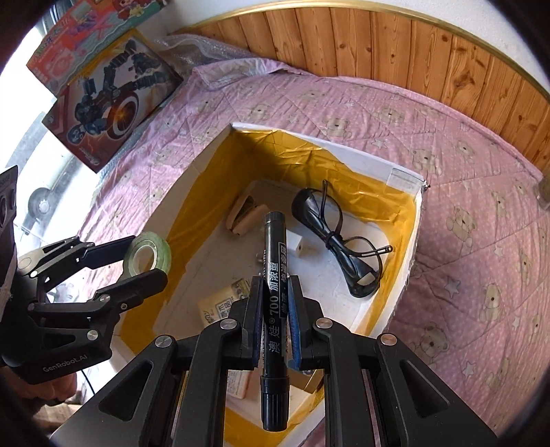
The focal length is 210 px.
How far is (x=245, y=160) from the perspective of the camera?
28.3 cm

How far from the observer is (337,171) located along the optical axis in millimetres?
214

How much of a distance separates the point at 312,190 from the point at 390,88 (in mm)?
388

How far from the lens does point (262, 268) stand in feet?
0.89

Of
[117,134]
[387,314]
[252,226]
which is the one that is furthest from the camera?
[117,134]

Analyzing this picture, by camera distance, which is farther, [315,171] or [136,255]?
[315,171]

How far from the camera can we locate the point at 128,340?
0.20m

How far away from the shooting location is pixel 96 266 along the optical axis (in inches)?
5.04

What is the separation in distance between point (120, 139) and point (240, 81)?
43.2 cm

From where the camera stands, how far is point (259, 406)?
0.632 feet

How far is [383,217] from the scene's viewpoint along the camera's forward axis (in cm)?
22.9

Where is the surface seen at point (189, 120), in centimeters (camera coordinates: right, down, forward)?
(-21.5, -28.0, 47.3)

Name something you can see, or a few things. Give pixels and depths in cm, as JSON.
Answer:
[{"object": "box", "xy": [406, 275], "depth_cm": 11.9}, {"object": "marker", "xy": [274, 309], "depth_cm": 10.7}]

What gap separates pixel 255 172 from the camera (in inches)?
12.11

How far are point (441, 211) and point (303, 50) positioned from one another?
0.51 metres

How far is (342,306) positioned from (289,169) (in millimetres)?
179

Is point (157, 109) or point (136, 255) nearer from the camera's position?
point (136, 255)

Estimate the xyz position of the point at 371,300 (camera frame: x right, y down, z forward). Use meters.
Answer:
(0.116, 0.084, 0.217)
